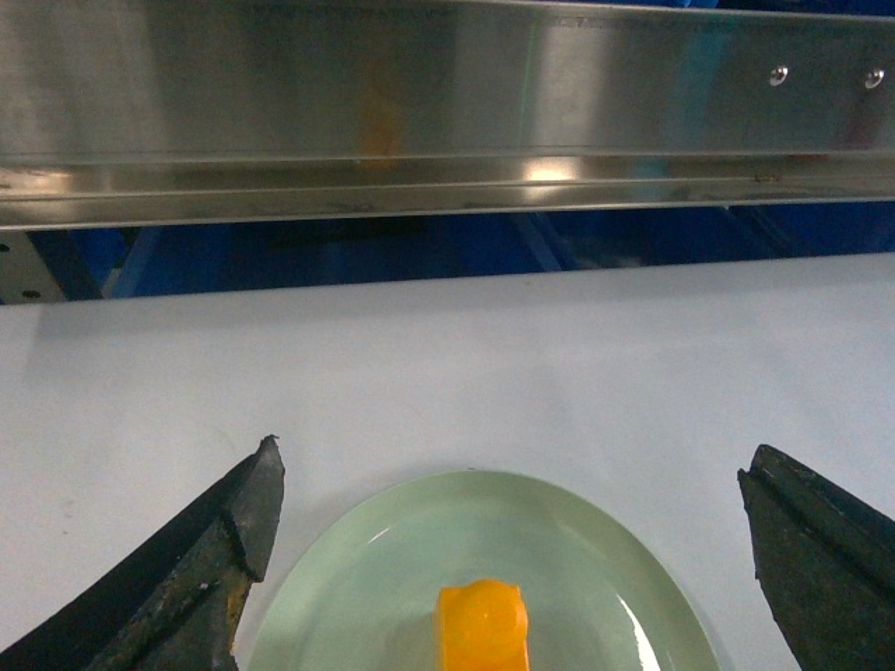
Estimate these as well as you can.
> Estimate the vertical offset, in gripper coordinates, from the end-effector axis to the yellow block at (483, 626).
10.6 cm down
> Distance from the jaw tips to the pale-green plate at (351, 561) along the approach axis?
8.9 cm
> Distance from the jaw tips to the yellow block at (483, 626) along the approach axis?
4.0 cm
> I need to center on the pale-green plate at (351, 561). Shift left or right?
Left
